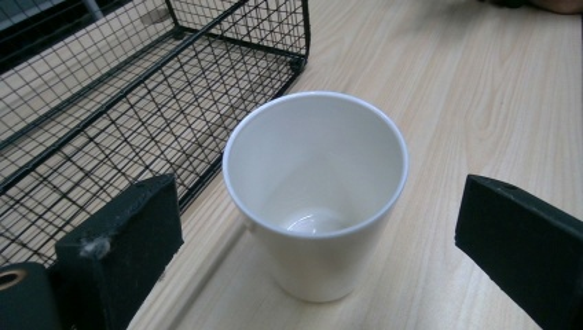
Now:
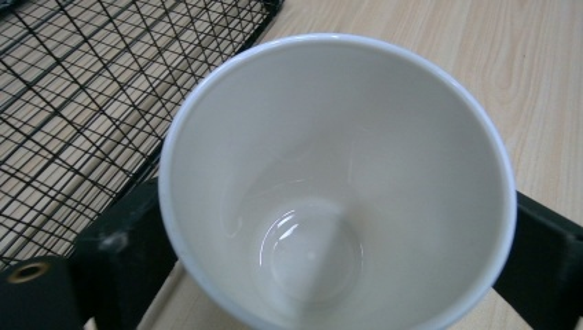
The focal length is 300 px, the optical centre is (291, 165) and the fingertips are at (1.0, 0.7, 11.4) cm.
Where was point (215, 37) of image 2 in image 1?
[252, 92]
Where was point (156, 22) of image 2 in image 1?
[214, 83]
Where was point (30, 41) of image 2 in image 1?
[140, 92]
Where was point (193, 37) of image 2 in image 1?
[236, 92]
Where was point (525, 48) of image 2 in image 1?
[503, 97]
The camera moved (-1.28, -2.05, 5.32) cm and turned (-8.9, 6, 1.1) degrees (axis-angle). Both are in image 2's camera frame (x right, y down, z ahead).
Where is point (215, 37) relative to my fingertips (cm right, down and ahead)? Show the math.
Match in image 1: (252, 92)
Lens distortion: small
Corrected for the turn = (252, 92) rotated by (8.9, -6, -1.1) degrees = (214, 39)
Shift in y = 39 − 37 = 2 px, too small to triangulate
Depth ≈ 22.2 cm
Right of the camera = (x − centre x) × depth ÷ focal length = (215 − 291) × 22.2 ÷ 300 = -5.6 cm
Down from the camera = (y − centre y) × depth ÷ focal length = (37 − 165) × 22.2 ÷ 300 = -9.5 cm
Offset = (right, down, depth) − fingertips = (-5.6, -9.5, 22.2) − (1.0, 0.7, 11.4) = (-6.6, -10.2, 10.8) cm
Would the fingertips close on that exact spot? no
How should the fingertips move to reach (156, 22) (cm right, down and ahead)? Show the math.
Match in image 1: (214, 83)
Lens distortion: small, but the shift is too small to rely on once the turn is undone
Depth ≈ 22.4 cm
Right of the camera ≈ -10.2 cm
Down from the camera ≈ -10.8 cm
Offset = (right, down, depth) − fingertips = (-10.2, -10.8, 22.4) − (1.0, 0.7, 11.4) = (-11.2, -11.5, 11.0) cm
Would the fingertips close on that exact spot? no
